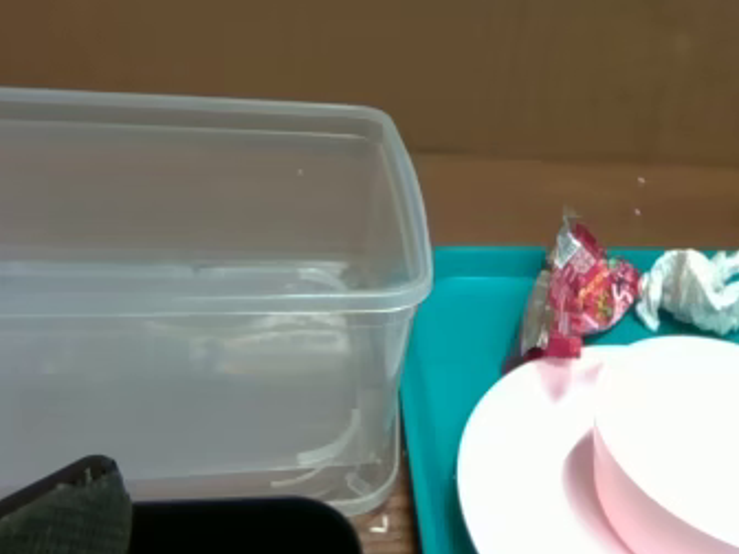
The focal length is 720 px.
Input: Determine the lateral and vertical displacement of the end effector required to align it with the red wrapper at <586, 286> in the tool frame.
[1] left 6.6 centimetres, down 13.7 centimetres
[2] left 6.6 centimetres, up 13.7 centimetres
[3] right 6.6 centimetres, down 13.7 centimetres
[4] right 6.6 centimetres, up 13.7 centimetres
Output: 3
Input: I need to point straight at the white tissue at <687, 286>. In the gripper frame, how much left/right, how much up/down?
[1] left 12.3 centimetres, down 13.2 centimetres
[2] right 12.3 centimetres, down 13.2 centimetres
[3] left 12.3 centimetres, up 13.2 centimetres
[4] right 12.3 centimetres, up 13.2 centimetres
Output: 2
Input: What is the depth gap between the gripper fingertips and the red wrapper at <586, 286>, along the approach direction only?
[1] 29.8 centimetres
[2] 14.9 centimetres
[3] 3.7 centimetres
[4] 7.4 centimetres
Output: 1
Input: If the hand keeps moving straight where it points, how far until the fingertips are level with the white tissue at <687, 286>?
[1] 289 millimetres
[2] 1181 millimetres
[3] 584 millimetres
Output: 1
